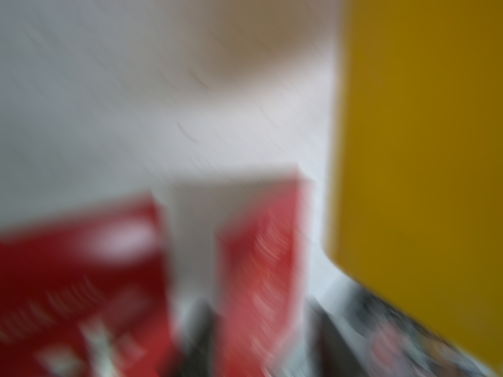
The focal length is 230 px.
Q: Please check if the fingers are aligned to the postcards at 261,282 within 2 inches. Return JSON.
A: {"answer": true}
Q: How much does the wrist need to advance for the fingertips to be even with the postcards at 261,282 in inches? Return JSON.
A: {"answer_in": 1.6}
